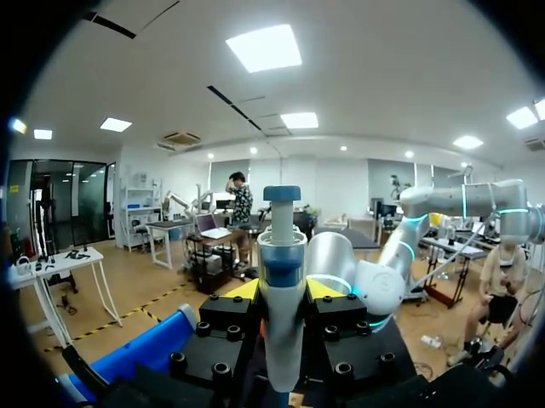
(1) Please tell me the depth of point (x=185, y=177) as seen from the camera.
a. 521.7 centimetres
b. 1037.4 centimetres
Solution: a
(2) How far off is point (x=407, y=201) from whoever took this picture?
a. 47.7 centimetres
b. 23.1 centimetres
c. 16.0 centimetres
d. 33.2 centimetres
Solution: a
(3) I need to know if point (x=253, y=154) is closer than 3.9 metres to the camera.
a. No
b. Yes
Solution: a
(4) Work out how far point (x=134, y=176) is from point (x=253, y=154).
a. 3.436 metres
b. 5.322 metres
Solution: a
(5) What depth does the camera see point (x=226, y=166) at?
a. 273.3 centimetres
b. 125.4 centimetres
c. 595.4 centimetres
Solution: c
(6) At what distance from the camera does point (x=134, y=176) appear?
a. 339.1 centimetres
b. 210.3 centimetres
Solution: a
